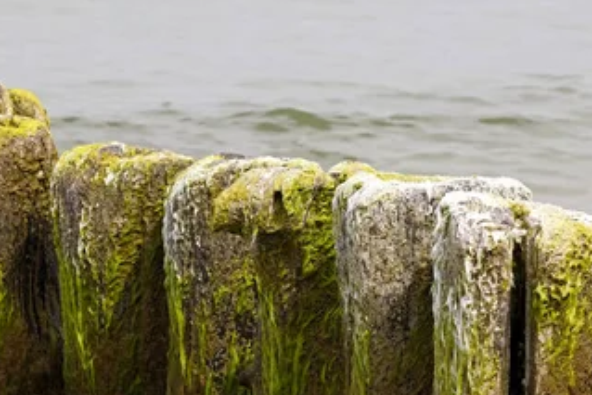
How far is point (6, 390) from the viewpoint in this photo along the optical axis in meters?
12.4

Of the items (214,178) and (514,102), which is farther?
(514,102)

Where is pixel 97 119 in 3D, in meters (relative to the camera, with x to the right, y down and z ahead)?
(-1.89, -0.74, 30.91)

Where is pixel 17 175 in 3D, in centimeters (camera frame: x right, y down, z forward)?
(-104, -8, 1215)

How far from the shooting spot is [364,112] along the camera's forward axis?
1253 inches

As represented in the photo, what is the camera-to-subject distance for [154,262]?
1164 centimetres

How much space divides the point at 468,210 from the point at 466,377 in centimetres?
45

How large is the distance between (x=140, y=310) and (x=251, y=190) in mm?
1734

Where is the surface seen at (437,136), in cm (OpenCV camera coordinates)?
(129, -56, 2981)

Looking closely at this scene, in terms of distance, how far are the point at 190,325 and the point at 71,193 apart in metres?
0.81

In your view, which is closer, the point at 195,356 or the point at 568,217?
the point at 568,217

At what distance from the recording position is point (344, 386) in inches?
411

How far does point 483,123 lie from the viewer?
3072cm

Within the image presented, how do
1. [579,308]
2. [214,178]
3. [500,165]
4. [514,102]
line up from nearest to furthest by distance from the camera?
[579,308], [214,178], [500,165], [514,102]

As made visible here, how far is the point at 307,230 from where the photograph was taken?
10.3m

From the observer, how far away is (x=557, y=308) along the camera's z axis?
8665mm

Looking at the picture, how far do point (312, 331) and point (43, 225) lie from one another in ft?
7.20

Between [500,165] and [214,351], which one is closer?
[214,351]

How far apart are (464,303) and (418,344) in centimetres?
90

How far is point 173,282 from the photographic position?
1108cm

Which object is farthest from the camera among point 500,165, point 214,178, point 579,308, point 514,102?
point 514,102

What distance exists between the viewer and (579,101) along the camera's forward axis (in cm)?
3200

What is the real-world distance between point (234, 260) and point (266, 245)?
697 mm
